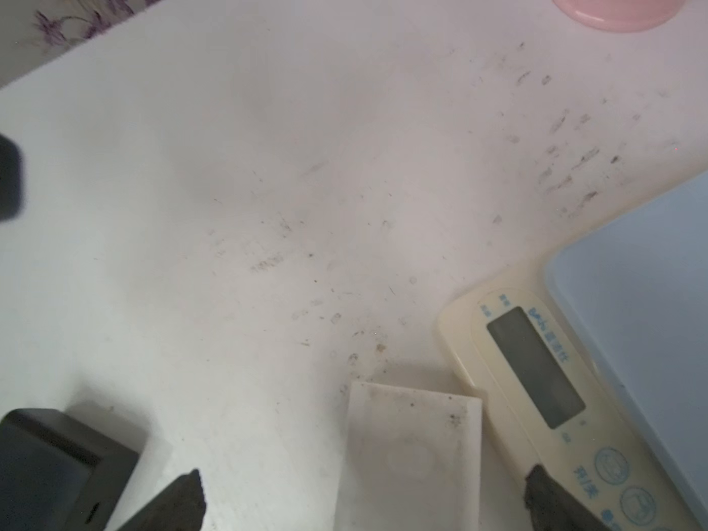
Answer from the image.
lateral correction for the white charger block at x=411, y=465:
Right
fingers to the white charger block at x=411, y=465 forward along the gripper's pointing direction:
3.0 cm
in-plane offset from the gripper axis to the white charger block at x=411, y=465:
Right 2.0 cm and down 2.5 cm
